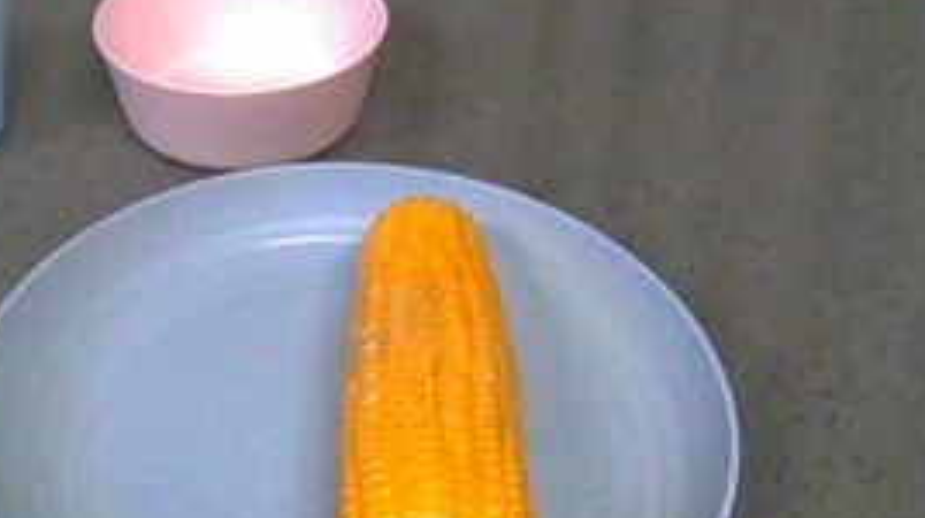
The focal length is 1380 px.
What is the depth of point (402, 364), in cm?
37.9
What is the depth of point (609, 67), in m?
0.611
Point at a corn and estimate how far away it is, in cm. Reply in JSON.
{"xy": [436, 495], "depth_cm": 34.0}
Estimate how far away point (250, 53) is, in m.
0.602
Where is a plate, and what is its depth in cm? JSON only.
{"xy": [153, 385], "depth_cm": 43.3}
